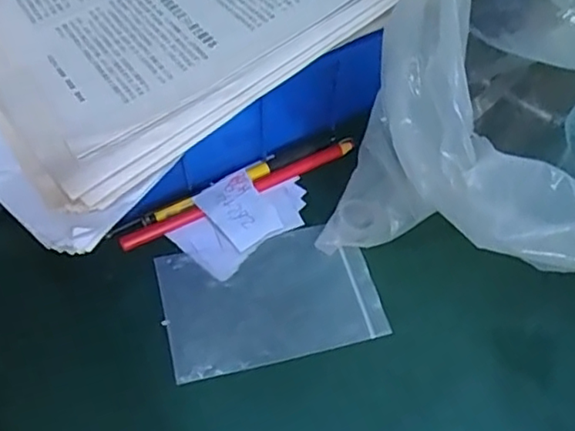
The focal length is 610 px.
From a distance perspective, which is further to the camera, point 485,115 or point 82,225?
point 485,115

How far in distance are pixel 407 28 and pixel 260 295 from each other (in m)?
0.172

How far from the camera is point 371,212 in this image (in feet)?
1.242

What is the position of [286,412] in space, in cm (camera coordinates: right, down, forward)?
(-0.1, 10.6, 32.5)

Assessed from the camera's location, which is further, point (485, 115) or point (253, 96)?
point (485, 115)

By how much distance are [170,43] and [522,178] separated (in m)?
0.189

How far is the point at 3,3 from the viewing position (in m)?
0.362

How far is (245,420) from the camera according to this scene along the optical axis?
0.322 metres

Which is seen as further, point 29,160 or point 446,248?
point 446,248

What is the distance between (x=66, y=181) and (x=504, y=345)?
0.831 ft

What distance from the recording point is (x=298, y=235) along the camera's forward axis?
0.377m

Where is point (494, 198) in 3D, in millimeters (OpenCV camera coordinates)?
(88, -7, 258)

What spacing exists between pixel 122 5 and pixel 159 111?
0.328ft

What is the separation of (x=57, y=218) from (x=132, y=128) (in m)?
0.053

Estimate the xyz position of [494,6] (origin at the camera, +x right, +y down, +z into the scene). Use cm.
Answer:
(10.6, -10.7, 30.9)

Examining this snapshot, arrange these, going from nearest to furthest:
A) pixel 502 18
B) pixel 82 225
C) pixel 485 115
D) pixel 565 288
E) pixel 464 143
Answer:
pixel 464 143 < pixel 82 225 < pixel 502 18 < pixel 565 288 < pixel 485 115

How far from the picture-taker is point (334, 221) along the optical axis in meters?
0.380

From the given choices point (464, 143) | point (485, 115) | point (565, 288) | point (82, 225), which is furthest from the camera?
point (485, 115)

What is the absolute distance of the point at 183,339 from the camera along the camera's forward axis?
1.119ft

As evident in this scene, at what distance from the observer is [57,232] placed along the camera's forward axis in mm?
269

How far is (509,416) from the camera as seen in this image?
328 millimetres

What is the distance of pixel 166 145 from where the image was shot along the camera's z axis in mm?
277

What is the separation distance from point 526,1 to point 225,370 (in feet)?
0.809
